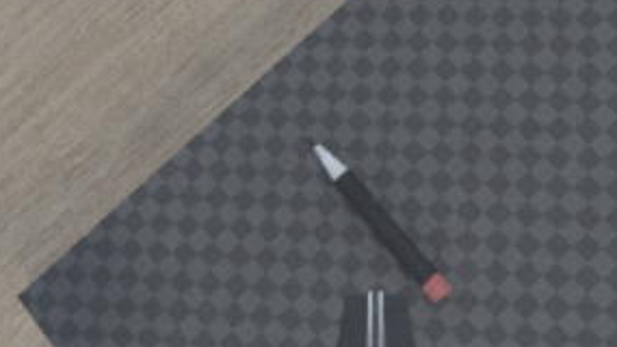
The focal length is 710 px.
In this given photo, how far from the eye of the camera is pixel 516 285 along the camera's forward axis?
37.1cm

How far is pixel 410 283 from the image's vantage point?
38.1 cm

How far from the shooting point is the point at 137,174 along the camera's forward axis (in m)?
1.274

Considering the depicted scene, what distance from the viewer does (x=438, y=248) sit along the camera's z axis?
380 mm

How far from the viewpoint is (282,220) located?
0.398 m

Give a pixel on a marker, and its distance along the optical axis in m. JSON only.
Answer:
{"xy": [384, 226], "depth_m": 0.375}

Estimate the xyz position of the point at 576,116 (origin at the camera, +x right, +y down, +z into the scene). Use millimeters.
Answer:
(145, -31, 372)

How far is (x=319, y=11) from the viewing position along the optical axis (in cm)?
123.9

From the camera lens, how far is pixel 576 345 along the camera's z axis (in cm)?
36.2

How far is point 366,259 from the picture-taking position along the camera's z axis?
38.7cm
